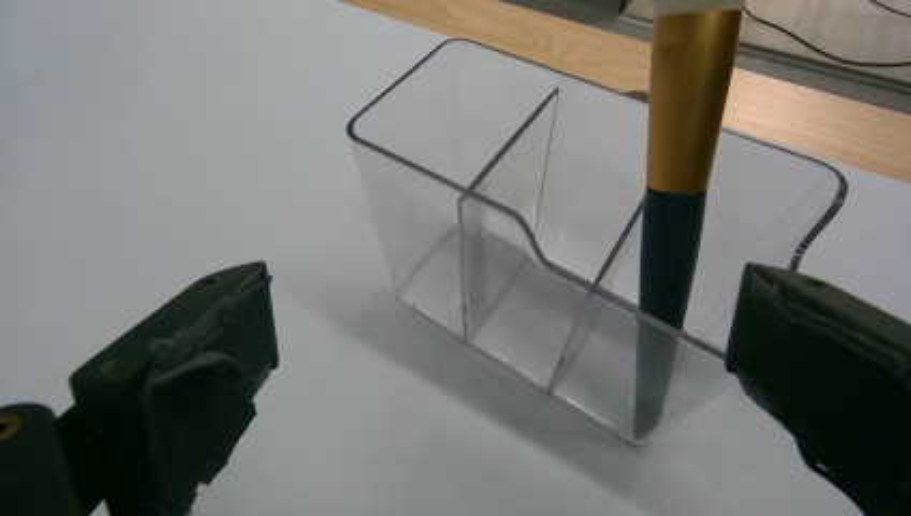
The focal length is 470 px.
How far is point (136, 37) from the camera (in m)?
0.364
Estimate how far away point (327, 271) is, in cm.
23.4
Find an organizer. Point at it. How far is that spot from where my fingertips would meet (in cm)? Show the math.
Where the fingertips would meet: at (491, 284), depth ≈ 11.2 cm
Organizer: at (463, 127), depth ≈ 18.9 cm
Ahead = object depth - fingertip depth = 18.9 - 11.2 = 7.7 cm
Right of the fingertips ≈ -0.5 cm
Down from the fingertips ≈ -5.9 cm
Total distance = sqrt(ahead^2 + right^2 + down^2) = sqrt(7.7^2 + (-0.5)^2 + (-5.9)^2) = 9.7 cm
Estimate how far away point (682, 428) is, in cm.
18.6
